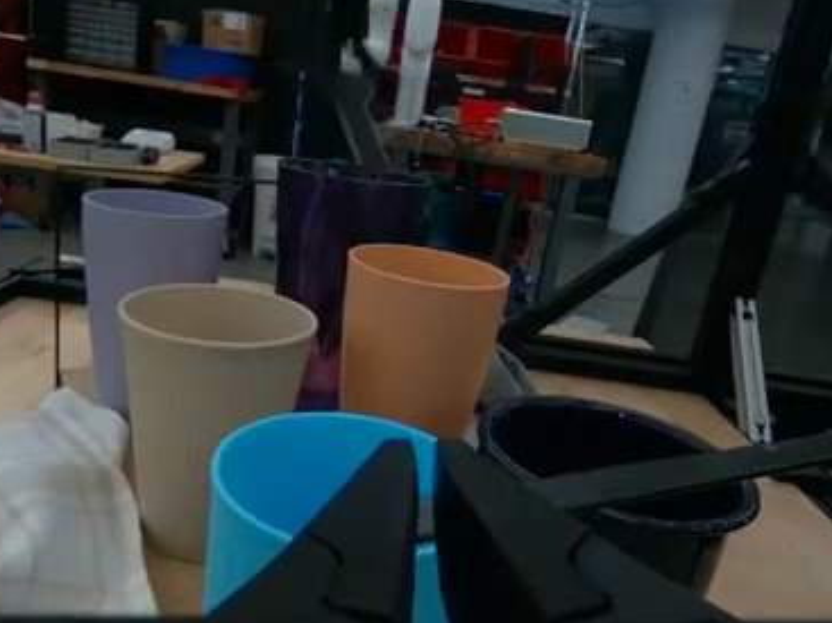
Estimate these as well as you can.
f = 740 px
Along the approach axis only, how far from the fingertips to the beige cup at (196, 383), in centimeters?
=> 16.8 cm.
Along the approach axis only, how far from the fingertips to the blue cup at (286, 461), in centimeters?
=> 13.6 cm.
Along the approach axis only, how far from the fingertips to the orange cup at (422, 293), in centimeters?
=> 21.0 cm.
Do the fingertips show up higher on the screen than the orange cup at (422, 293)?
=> Nope.
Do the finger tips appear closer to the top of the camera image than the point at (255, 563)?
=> Yep.
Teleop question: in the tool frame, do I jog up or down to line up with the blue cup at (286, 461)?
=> Down.
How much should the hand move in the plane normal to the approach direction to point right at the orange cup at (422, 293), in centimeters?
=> 1.1 cm right, then 2.8 cm down.
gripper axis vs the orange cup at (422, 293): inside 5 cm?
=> Yep.
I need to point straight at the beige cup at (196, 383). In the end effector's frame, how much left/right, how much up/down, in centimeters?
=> 7.9 cm left, then 5.3 cm down.
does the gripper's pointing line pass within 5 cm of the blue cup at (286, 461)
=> Nope.
